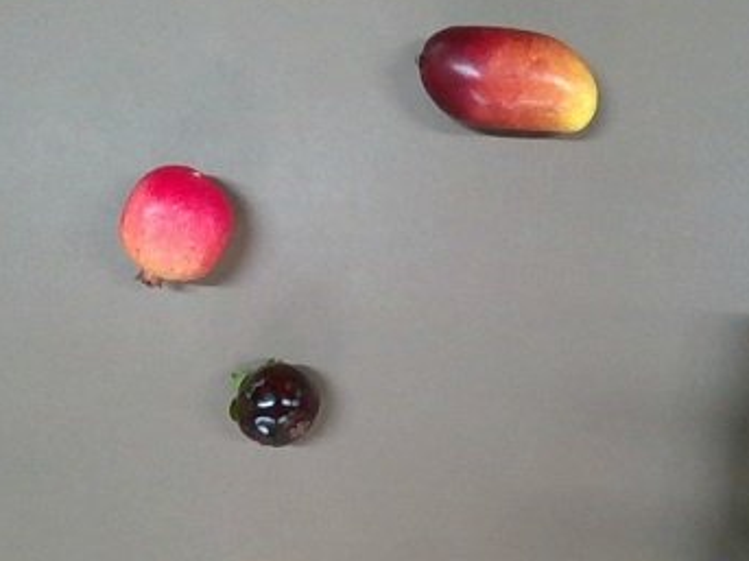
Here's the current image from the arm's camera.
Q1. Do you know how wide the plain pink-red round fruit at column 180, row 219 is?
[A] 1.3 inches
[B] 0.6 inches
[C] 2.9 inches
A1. C

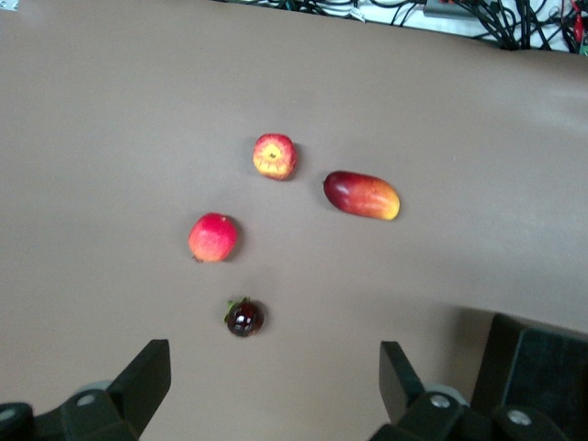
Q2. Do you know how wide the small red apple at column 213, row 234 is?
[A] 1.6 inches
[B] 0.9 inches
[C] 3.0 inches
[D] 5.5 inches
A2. C

